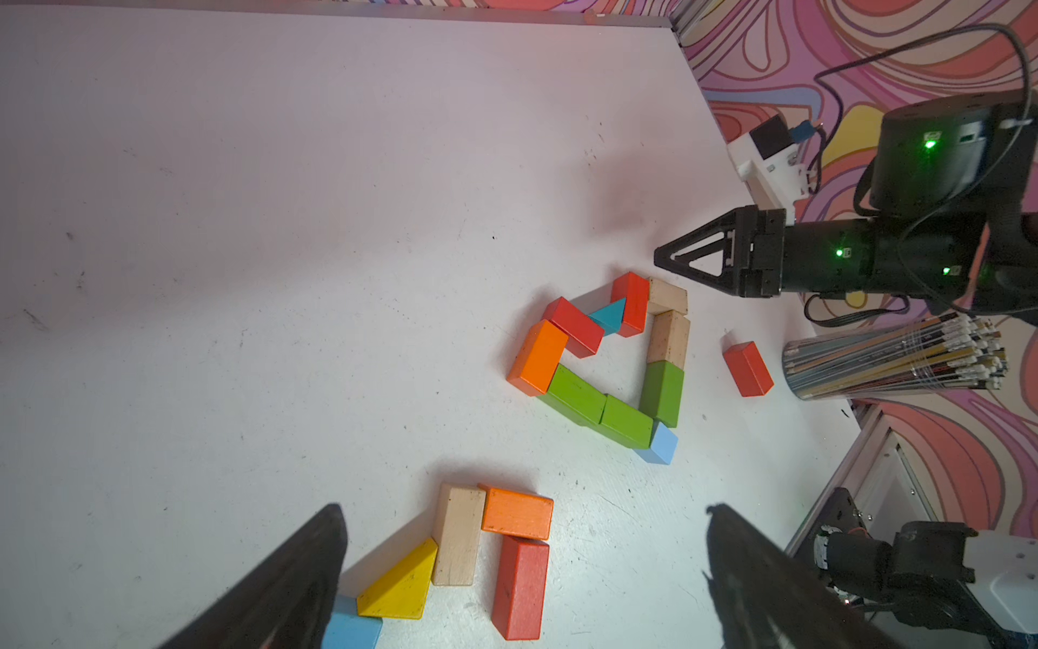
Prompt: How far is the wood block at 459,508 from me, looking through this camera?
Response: 0.271 m.

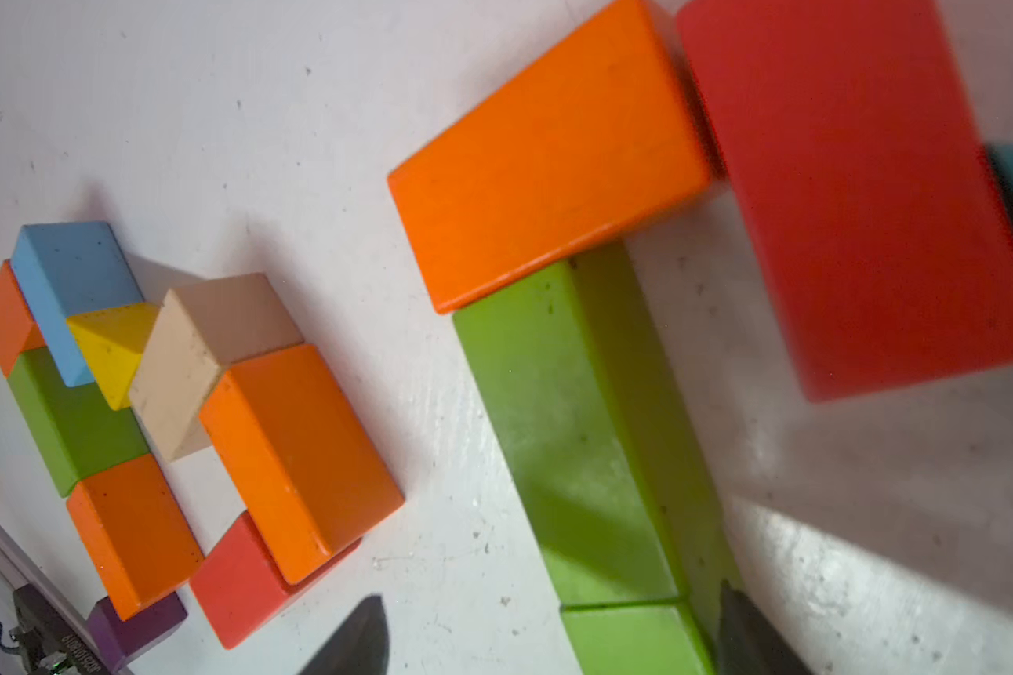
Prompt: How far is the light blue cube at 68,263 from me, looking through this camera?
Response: 0.220 m.

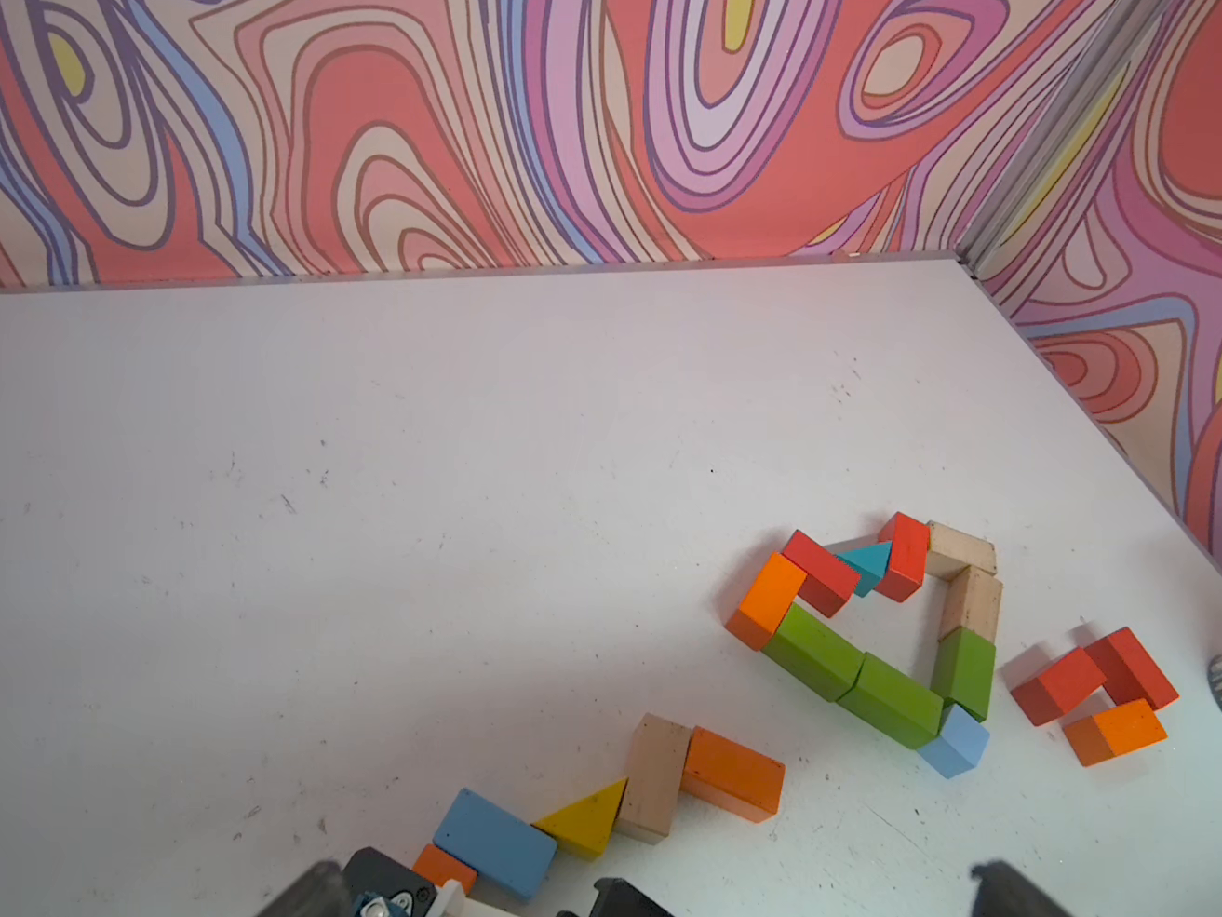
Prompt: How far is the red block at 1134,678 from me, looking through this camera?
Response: 0.488 m.

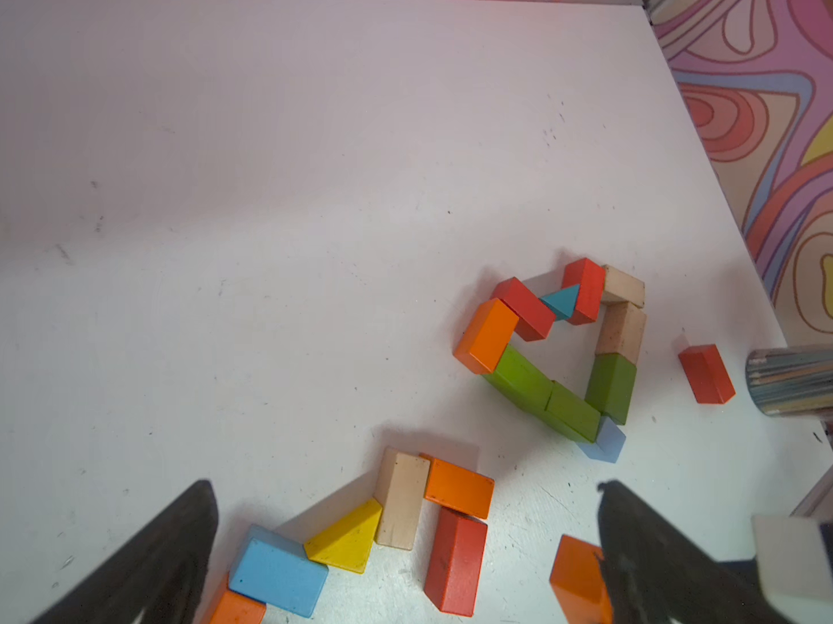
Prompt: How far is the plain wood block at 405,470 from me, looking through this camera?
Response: 0.293 m.

